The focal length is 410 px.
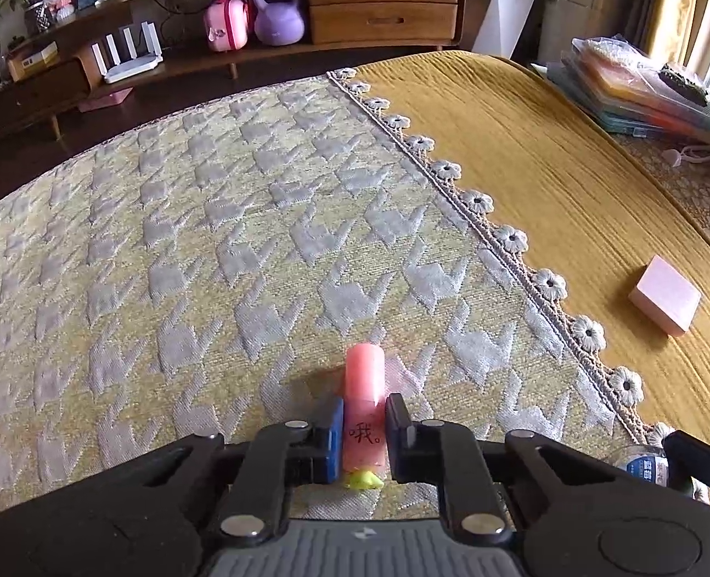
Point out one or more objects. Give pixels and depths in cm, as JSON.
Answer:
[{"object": "pink tube", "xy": [364, 413], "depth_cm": 13.8}, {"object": "patterned cloth", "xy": [203, 248], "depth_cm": 22.6}]

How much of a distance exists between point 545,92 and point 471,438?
36.0 cm

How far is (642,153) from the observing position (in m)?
0.295

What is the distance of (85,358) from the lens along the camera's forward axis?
0.184 metres

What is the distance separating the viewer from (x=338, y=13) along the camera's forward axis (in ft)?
3.688

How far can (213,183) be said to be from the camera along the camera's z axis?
10.30 inches

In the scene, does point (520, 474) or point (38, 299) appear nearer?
point (520, 474)

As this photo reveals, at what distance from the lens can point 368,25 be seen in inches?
45.92

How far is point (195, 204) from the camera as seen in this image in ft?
0.818

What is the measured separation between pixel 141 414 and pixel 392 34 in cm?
140.1

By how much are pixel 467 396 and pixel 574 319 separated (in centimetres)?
7.4

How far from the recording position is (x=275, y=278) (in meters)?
0.211

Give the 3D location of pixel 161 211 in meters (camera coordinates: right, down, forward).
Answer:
(-0.127, -0.051, 0.247)

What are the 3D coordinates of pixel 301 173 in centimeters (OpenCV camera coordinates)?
(-3.5, -7.6, 26.1)

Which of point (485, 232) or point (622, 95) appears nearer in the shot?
point (485, 232)

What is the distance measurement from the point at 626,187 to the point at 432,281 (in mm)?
190

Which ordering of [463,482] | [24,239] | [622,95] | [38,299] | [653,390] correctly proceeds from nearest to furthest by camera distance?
[463,482] → [653,390] → [38,299] → [24,239] → [622,95]

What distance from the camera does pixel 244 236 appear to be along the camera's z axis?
23.0 centimetres
